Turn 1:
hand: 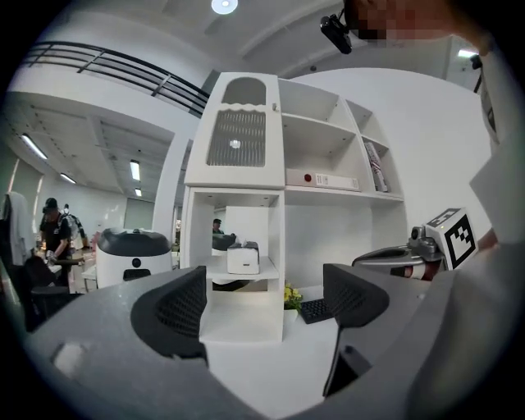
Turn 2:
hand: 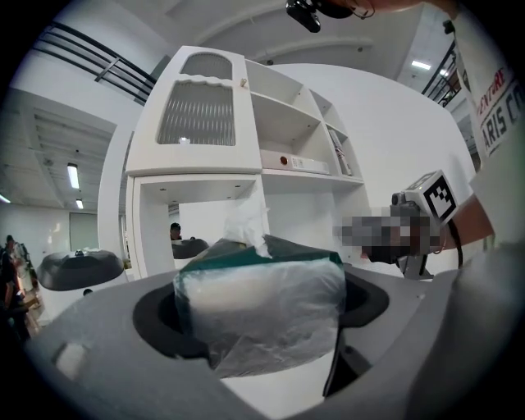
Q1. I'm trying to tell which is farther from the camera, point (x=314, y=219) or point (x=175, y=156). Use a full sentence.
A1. Of point (x=314, y=219) and point (x=175, y=156), the camera is farther from point (x=314, y=219).

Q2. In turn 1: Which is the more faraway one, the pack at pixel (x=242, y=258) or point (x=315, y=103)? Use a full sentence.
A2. Ranking the pack at pixel (x=242, y=258) and point (x=315, y=103) by depth, the farther comes out as point (x=315, y=103).

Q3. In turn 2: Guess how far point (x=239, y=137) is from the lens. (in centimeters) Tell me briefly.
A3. The camera is separated from point (x=239, y=137) by 27.7 cm.

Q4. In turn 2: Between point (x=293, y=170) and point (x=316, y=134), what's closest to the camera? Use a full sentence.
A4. Comparing point (x=293, y=170) with point (x=316, y=134), the nearer to the camera is point (x=293, y=170).

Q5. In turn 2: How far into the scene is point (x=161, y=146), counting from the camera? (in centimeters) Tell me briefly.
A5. The camera sees point (x=161, y=146) at a depth of 19.4 cm.

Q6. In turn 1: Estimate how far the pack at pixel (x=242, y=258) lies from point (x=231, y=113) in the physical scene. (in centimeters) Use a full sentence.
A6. In the real scene, point (x=231, y=113) and the pack at pixel (x=242, y=258) are separated by 50.7 cm, point to point.

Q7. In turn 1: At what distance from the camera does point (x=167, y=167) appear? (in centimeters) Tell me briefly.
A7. Point (x=167, y=167) sits 132.0 cm from the camera.

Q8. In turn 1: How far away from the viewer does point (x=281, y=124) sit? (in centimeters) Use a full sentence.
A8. Relative to the camera, point (x=281, y=124) sits at a depth of 39.3 cm.

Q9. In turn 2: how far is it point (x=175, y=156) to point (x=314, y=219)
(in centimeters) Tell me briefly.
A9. The Euclidean distance from point (x=175, y=156) to point (x=314, y=219) measures 90.4 cm.

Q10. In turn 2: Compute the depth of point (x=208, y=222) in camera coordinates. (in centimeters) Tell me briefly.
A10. The range from the camera to point (x=208, y=222) is 123.7 cm.

